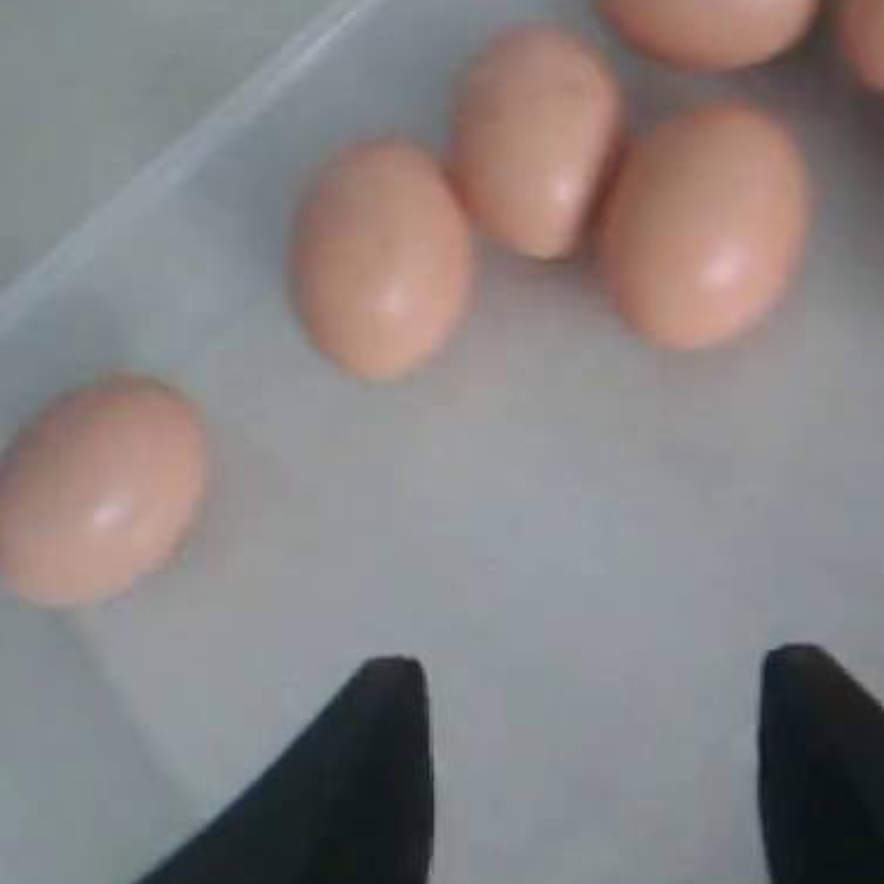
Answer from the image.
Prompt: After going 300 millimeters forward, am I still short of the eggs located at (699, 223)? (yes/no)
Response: no

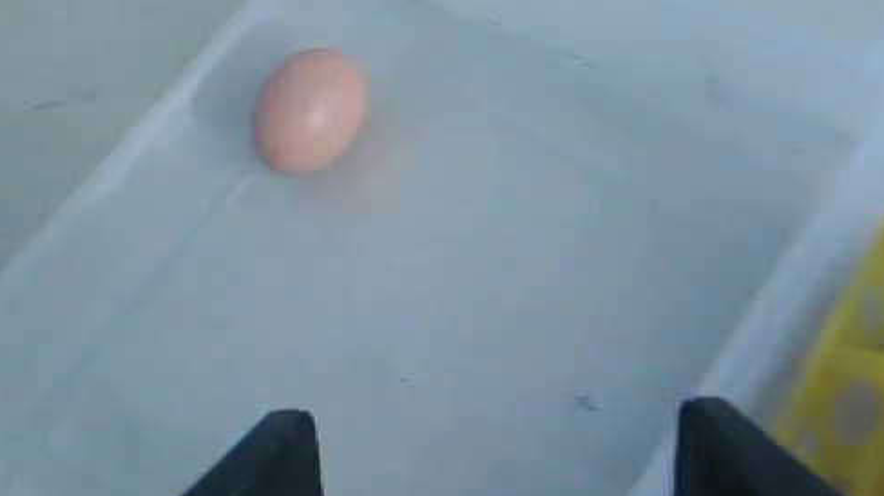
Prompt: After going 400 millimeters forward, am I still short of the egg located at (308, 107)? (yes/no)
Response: no

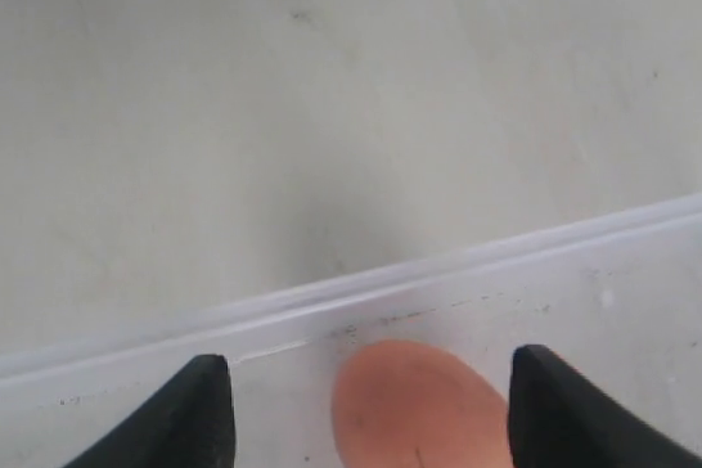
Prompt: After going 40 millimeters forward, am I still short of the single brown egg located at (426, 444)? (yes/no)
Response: no

